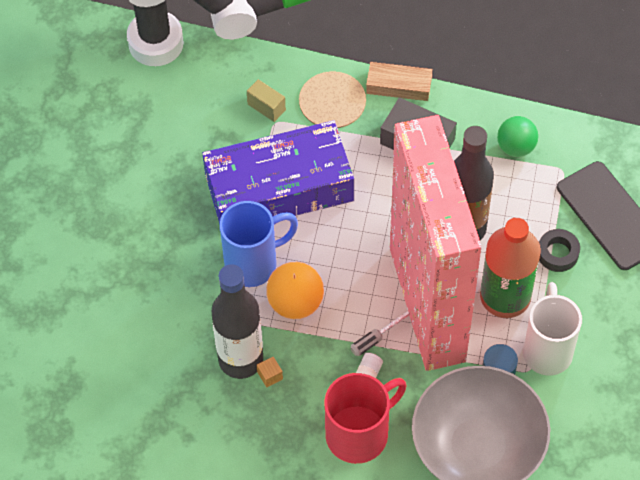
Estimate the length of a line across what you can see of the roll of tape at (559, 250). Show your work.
Physical size ≈ 5.9 cm
Edges: (559, 229), (559, 271)
Size in the image = 271 − 229 = 42 px
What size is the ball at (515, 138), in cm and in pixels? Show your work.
Physical size ≈ 5.5 cm
Edges: (503, 150), (532, 122)
Size in the image = √((532 − 503)² + (150 − 122)²) = 40 px
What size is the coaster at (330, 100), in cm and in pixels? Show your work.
Physical size ≈ 9.4 cm
Edges: (299, 100), (365, 100)
Size in the image = 365 − 299 = 66 px
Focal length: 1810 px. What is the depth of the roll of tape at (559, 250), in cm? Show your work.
Depth = focal length × physical size ÷ size in the image = 1810 × 5.9 ÷ 42 = 254.3 cm
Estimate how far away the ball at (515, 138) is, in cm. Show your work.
Depth = focal length × physical size ÷ size in the image = 1810 × 5.5 ÷ 40 = 248.9 cm
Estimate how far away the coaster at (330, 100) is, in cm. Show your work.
Depth = focal length × physical size ÷ size in the image = 1810 × 9.4 ÷ 66 = 257.8 cm
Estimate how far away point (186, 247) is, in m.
2.46
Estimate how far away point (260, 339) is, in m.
2.32
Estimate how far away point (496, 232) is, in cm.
231.2
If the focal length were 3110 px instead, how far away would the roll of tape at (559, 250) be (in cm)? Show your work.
Depth = focal length × physical size ÷ size in the image = 3110 × 5.9 ÷ 42 = 436.9 cm
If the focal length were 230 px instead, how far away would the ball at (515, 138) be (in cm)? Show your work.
Depth = focal length × physical size ÷ size in the image = 230 × 5.5 ÷ 40 = 31.6 cm
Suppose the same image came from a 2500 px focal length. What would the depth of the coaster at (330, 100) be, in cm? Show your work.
Depth = focal length × physical size ÷ size in the image = 2500 × 9.4 ÷ 66 = 356.1 cm
